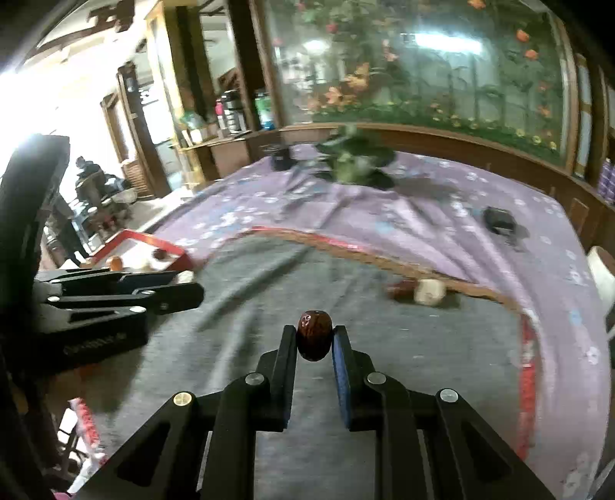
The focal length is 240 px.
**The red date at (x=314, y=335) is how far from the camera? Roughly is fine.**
about 11 centimeters

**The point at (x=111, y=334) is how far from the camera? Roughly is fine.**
about 7 centimeters

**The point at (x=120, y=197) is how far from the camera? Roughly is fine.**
about 225 centimeters

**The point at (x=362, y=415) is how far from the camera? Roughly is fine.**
about 6 centimeters

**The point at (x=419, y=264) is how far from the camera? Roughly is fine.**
about 24 centimeters

